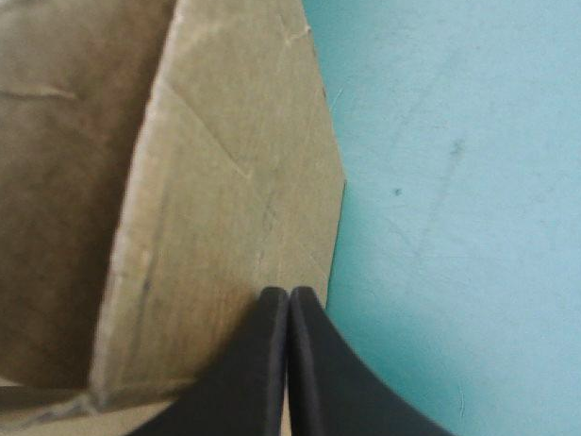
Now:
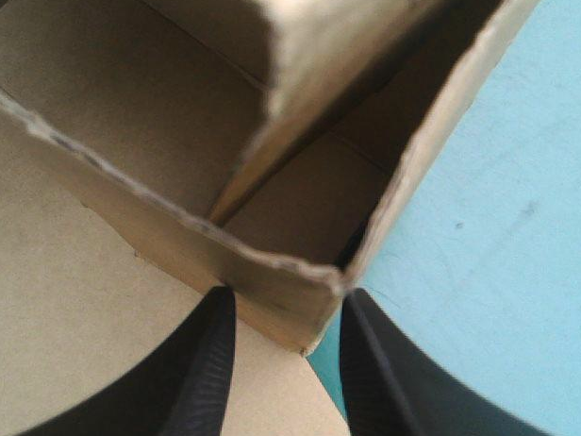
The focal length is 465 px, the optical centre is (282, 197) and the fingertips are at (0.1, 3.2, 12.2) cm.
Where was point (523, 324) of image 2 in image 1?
[493, 260]
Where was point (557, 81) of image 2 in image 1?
[438, 17]
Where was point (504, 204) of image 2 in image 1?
[431, 154]
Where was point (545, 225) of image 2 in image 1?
[477, 157]
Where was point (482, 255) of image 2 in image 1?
[430, 210]
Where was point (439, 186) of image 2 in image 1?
[366, 162]
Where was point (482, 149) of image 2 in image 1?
[392, 111]
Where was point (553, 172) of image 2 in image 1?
[465, 104]
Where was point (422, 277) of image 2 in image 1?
[383, 255]
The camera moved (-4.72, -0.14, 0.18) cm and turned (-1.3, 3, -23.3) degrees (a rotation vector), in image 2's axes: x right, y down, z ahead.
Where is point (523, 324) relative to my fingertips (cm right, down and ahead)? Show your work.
Same point in image 1: (493, 260)
Lens distortion: small
Corrected for the turn = (493, 260) rotated by (1.3, -3, 23.3) degrees = (425, 320)
Parallax in x = 425 - 523 = -98 px
Pixels from centre = 425 - 282 = 143 px
Depth = (focal length * move right - pixels from centre * move ahead) / parallax = (465 * (-4.72) - 143 * 0.18) / (-98) = (-2194.8 - 25.74) / (-98) = -2220.54 / (-98) = 22.7 cm
Right of the camera ≈ 11.6 cm
Down from the camera ≈ 6.1 cm
Offset = (right, down, depth) - fingertips = (11.6, 6.1, 22.7) - (0.1, 3.2, 12.2) = (11.5, 2.9, 10.5) cm
Between the fingers? no
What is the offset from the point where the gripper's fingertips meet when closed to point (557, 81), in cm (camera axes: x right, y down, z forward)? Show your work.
Same point in image 1: (438, 17)
Lens distortion: small
Corrected for the turn = (438, 17) rotated by (1.3, -3, 23.3) degrees = (472, 80)
Parallax in x = 472 - 557 = -85 px
Pixels from centre = 472 - 282 = 190 px
Depth = (focal length * move right - pixels from centre * move ahead) / parallax = (465 * (-4.72) - 190 * 0.18) / (-85) = (-2194.8 - 34.2) / (-85) = -2229 / (-85) = 26.2 cm
Right of the camera = (x - centre x) * depth / focal length = (557 - 282) * 26.2 / 465 = 15.5 cm
Down from the camera = (y - centre y) * depth / focal length = (81 - 197) * 26.2 / 465 = -6.5 cm
Offset = (right, down, depth) - fingertips = (15.5, -6.5, 26.2) - (0.1, 3.2, 12.2) = (15.4, -9.7, 14.0) cm
Between the fingers? no
